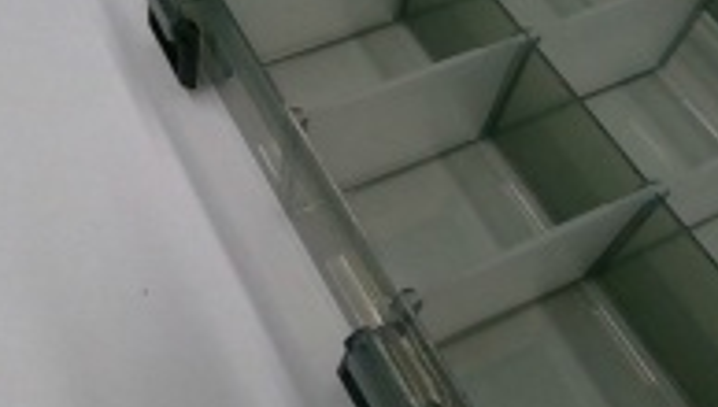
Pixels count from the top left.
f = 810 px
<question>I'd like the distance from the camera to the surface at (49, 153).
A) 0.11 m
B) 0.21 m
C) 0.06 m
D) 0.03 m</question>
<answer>B</answer>
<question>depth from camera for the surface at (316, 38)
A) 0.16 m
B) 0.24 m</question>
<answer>B</answer>
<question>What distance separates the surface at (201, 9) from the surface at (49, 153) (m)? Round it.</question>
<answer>0.06 m.</answer>
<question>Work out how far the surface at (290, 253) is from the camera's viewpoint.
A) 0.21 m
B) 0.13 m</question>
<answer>A</answer>
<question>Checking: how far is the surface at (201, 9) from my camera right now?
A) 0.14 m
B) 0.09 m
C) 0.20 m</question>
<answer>C</answer>
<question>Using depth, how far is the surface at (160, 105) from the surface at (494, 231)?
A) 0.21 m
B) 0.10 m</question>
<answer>B</answer>
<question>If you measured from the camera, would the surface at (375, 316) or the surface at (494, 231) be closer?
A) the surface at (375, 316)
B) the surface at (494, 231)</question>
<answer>A</answer>
